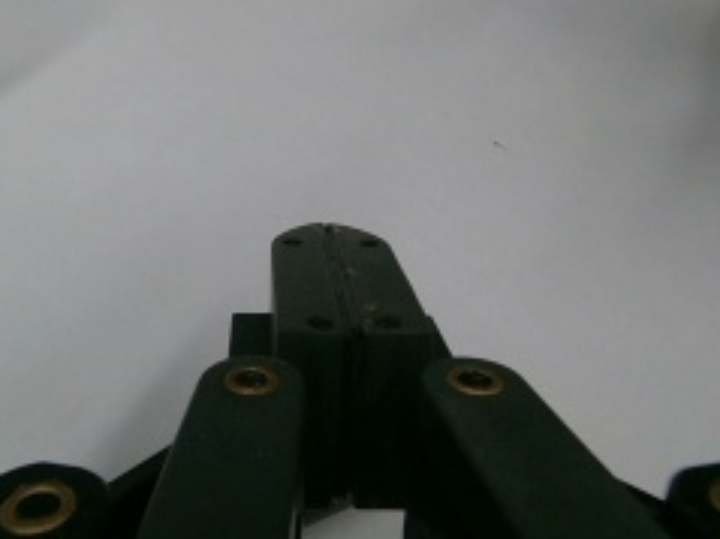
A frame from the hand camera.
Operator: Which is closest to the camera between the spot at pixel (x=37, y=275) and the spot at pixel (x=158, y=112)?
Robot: The spot at pixel (x=37, y=275), it seems.
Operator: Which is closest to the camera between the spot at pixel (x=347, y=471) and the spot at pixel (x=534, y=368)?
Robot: The spot at pixel (x=347, y=471), it seems.
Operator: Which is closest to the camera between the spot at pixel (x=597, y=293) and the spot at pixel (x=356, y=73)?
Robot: The spot at pixel (x=597, y=293), it seems.
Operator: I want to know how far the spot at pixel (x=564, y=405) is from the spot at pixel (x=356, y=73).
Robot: About 12.1 centimetres, straight-line.
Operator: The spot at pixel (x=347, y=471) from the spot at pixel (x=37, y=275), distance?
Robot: Straight line: 10.1 centimetres.
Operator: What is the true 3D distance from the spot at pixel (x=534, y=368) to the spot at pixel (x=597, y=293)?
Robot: ~3.2 centimetres
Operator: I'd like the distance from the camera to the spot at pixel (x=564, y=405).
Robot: Looks like 15.7 centimetres.
